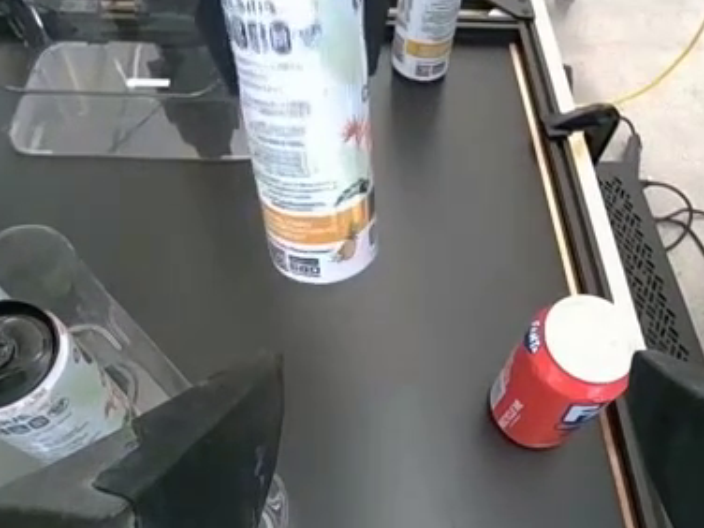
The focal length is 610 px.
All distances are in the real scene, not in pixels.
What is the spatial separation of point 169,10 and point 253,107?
1.418 ft

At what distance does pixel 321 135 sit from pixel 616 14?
2205 mm

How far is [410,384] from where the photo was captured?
17.58 inches

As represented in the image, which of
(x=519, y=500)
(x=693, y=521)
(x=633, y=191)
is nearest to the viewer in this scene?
(x=693, y=521)

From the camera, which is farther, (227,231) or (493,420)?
(227,231)

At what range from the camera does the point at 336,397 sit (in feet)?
1.45

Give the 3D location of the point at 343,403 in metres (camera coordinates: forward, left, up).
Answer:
(0.438, 0.005, -0.101)

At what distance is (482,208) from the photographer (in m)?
0.53

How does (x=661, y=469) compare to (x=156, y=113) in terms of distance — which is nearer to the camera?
(x=661, y=469)

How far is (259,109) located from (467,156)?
348 mm

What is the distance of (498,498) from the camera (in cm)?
40.6

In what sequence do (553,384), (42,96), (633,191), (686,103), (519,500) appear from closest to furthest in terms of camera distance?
1. (553,384)
2. (519,500)
3. (42,96)
4. (633,191)
5. (686,103)

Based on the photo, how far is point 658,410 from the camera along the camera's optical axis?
3.57 inches

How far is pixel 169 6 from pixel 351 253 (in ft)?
1.44

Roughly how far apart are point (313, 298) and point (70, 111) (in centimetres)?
24.5

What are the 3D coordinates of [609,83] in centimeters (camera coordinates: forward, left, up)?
(186.4, -81.8, 57.3)

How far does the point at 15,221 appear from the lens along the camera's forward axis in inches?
20.17

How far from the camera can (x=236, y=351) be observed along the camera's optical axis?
458 millimetres

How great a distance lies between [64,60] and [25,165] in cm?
13.1

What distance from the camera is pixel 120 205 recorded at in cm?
52.4

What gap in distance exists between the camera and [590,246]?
500mm

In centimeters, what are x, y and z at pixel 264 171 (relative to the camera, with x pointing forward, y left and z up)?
(27.4, 3.8, 4.1)
